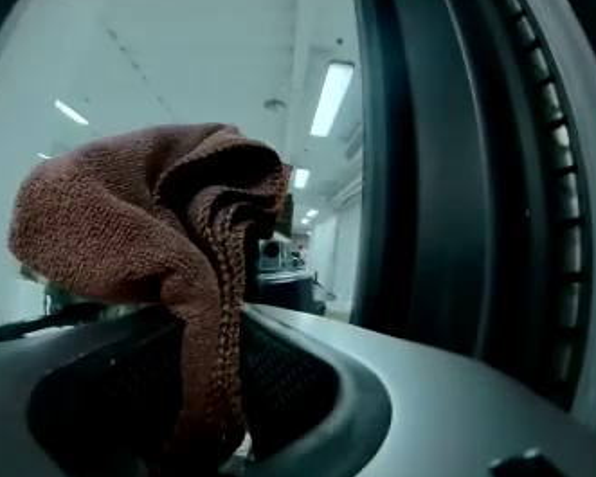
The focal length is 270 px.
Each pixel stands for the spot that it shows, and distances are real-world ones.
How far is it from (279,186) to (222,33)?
218.7 centimetres

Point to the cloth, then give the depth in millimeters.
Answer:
(155, 215), 84 millimeters

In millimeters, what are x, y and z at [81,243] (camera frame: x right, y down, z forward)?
(-66, 5, 69)

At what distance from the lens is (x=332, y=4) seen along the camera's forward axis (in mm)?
1356

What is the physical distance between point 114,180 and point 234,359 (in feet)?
0.25

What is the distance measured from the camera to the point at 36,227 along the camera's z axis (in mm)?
62

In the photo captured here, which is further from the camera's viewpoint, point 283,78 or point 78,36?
point 283,78

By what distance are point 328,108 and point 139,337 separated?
2.47 metres

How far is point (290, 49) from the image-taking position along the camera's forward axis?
5.895 feet

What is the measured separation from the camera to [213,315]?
0.298ft

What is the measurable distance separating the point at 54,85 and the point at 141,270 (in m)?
0.76

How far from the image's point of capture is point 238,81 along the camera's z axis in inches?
87.61

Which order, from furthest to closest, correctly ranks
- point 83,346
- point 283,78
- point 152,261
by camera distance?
point 283,78
point 152,261
point 83,346

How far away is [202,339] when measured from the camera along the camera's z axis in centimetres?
9.0

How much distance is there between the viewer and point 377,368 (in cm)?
6.8

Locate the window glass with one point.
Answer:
(148, 44)

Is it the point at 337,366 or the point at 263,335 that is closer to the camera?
the point at 337,366

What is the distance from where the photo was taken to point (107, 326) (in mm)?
69

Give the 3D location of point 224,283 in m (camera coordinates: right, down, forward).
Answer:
(-0.025, 0.016, 0.094)
